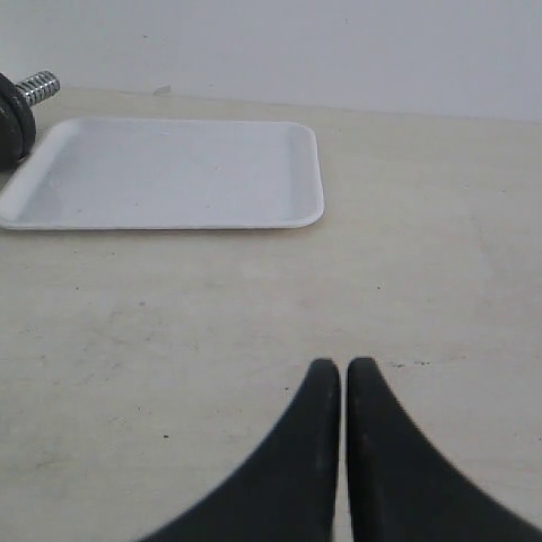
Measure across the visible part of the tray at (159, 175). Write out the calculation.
Actual size ≈ 26.5 cm
Opposite edges: (12, 173), (320, 173)
Size in the image = 320 − 12 = 308 px
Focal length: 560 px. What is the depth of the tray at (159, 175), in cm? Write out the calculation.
Distance from the camera = focal length × actual size ÷ size in the image = 560 × 26.5 ÷ 308 = 48.2 cm
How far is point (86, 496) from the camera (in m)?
0.267
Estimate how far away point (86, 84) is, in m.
0.667
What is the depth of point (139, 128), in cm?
58.9
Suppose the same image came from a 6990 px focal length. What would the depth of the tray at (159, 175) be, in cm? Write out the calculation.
Distance from the camera = focal length × actual size ÷ size in the image = 6990 × 26.5 ÷ 308 = 601.4 cm
